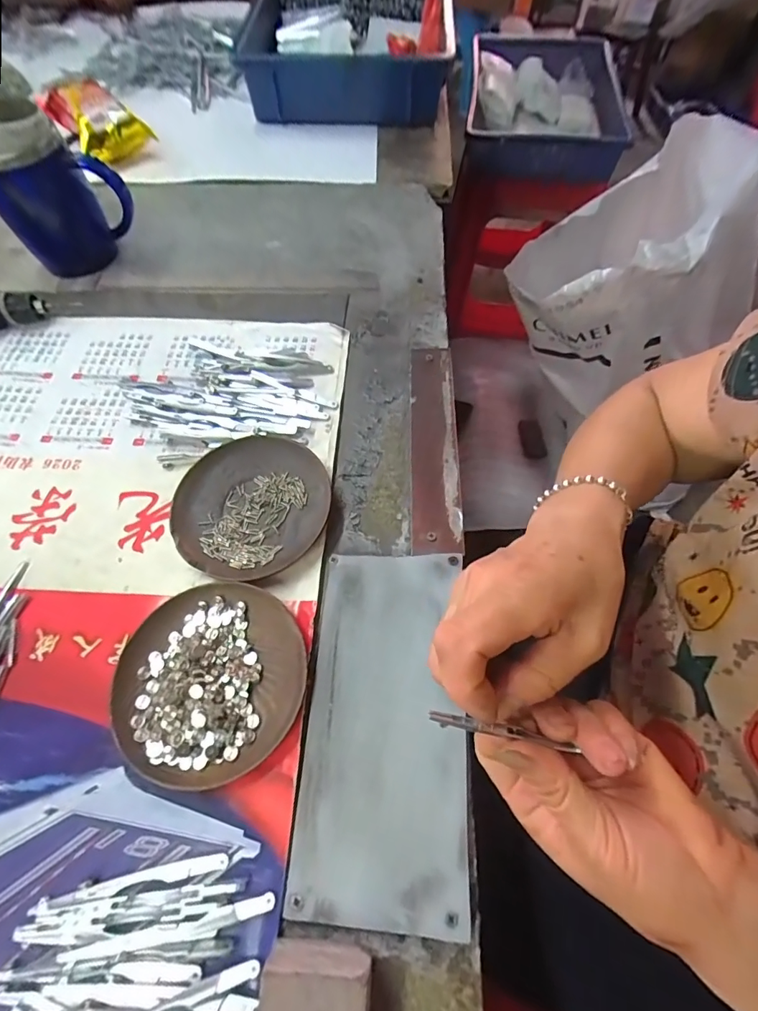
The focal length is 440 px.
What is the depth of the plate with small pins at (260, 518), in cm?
33.1
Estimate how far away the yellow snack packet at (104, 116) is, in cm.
58.0
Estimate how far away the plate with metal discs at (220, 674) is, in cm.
27.4
